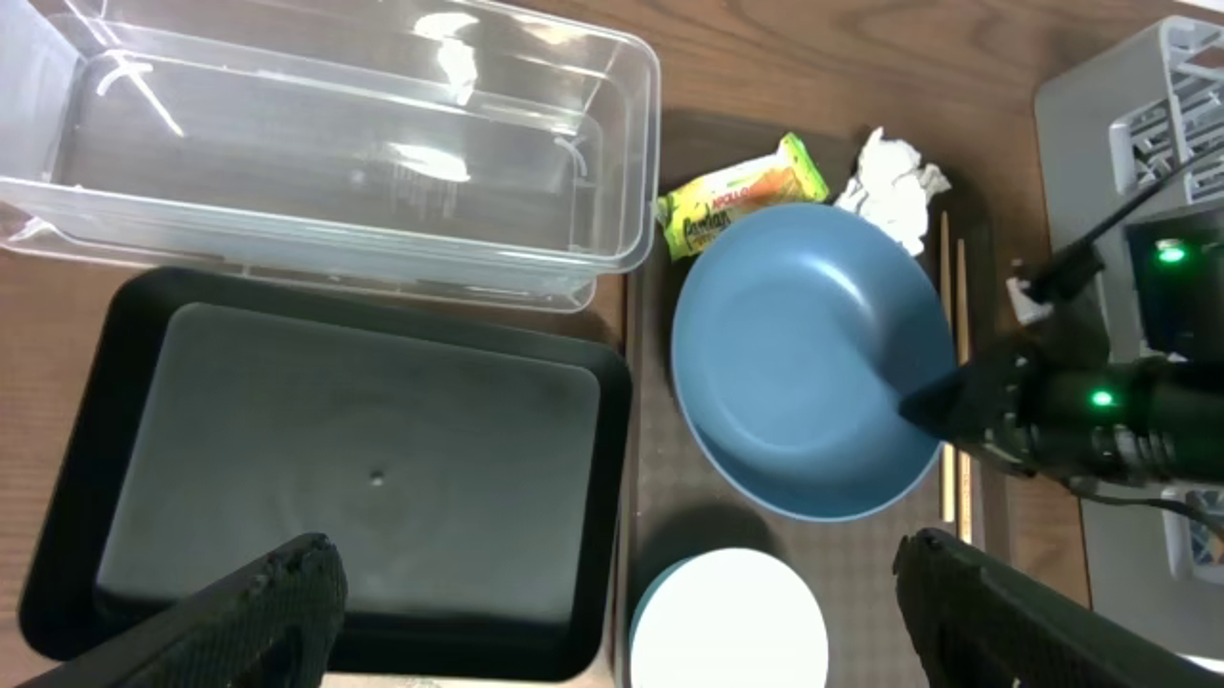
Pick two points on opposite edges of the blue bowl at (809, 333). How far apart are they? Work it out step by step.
True size ≈ 19.8 cm
Edges: (780, 512), (840, 211)
Apparent size = sqrt((840 - 780)^2 + (512 - 211)^2) = 307 px
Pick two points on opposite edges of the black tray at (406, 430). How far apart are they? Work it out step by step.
True size ≈ 27.7 cm
Edges: (66, 457), (614, 527)
Apparent size = sqrt((614 - 66)^2 + (527 - 457)^2) = 552 px
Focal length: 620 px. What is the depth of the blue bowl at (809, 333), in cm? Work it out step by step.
Distance from the camera = focal length * true size / apparent size = 620 * 19.8 / 307 = 40.0 cm
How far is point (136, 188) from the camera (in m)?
0.35
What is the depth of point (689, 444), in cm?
40.8
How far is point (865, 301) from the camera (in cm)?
43.1
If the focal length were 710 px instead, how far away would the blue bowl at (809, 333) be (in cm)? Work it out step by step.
Distance from the camera = focal length * true size / apparent size = 710 * 19.8 / 307 = 45.8 cm
